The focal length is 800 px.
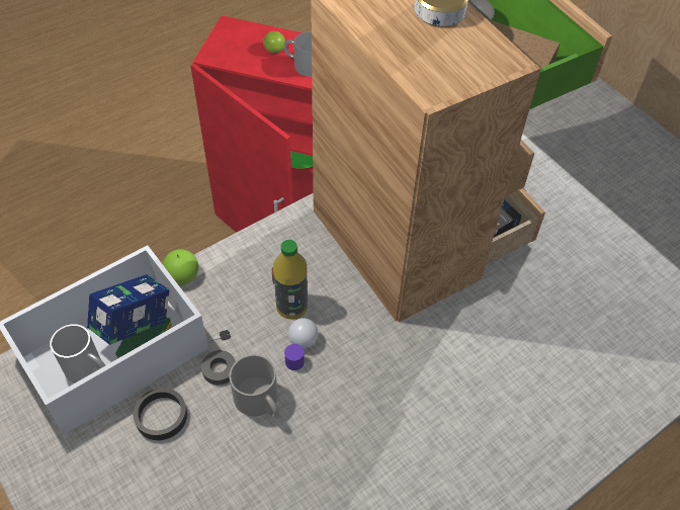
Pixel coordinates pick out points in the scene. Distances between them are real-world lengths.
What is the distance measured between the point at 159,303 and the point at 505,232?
0.71 metres

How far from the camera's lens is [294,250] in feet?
4.84

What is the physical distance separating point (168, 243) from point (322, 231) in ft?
4.12

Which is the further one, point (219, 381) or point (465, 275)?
point (465, 275)

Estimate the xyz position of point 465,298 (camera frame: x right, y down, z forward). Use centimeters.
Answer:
(26.3, 9.0, 166.2)

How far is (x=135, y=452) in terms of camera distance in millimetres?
1452

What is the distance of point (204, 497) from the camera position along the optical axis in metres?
1.41

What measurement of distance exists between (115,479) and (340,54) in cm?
82.9

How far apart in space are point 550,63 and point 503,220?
17.00 inches

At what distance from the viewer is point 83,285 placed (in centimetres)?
153.0

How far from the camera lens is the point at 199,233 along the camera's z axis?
9.546 feet

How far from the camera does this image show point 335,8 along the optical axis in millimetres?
1308

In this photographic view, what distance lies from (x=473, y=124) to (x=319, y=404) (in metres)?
0.60

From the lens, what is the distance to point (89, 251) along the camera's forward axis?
285.2 cm

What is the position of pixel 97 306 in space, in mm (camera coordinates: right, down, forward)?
(-437, 92, 1475)

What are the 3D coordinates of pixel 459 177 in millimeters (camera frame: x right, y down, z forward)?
(202, -130, 1340)

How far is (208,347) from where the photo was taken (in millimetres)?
1582

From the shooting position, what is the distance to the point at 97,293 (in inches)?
58.48

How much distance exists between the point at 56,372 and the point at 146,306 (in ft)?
0.71
